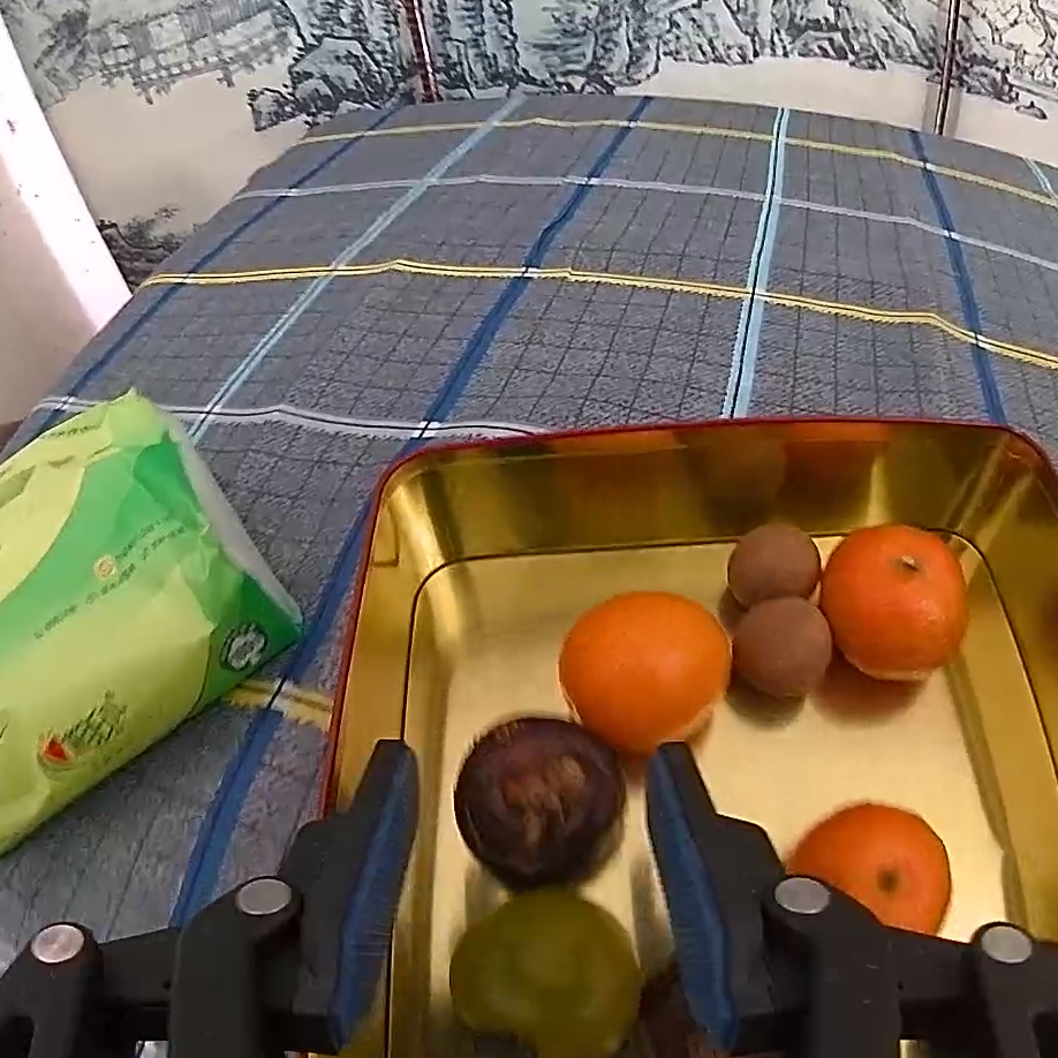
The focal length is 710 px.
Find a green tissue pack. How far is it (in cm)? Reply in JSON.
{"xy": [77, 622], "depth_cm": 15.3}
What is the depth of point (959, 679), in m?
0.17
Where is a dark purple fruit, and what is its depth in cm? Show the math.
Location: (538, 815)
Edge pixels: (453, 803), (626, 803)
Apparent span = 626 - 453 = 173 px
Real span ≈ 3.7 cm
Depth = focal length × real span / apparent span = 710 × 3.7 / 173 = 15.2 cm
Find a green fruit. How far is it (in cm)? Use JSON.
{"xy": [546, 974], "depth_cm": 11.4}
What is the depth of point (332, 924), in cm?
7.1
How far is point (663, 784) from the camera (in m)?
0.10
